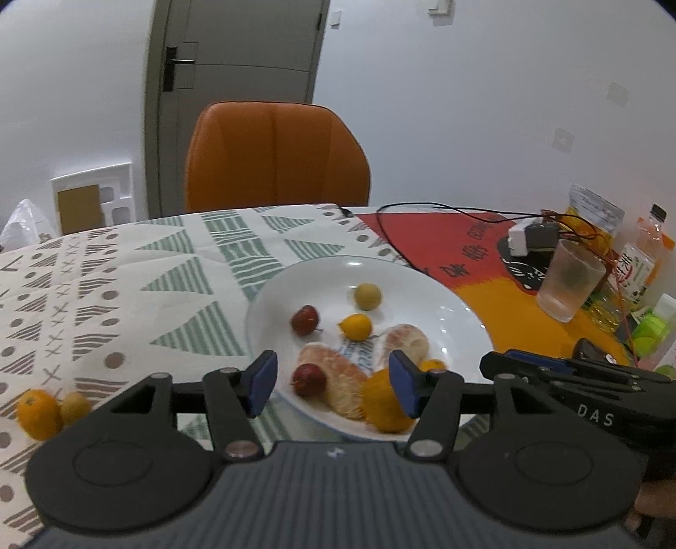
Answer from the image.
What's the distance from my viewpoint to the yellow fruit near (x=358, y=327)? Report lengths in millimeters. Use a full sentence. The yellow fruit near (x=358, y=327) sits 272 millimeters from the camera.
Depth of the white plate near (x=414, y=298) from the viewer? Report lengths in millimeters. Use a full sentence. The depth of the white plate near (x=414, y=298) is 319 millimeters.
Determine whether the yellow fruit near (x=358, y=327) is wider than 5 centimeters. No.
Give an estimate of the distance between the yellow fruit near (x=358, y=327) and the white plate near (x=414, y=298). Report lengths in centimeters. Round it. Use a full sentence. The vector from the yellow fruit near (x=358, y=327) to the white plate near (x=414, y=298) has a length of 8 centimeters.
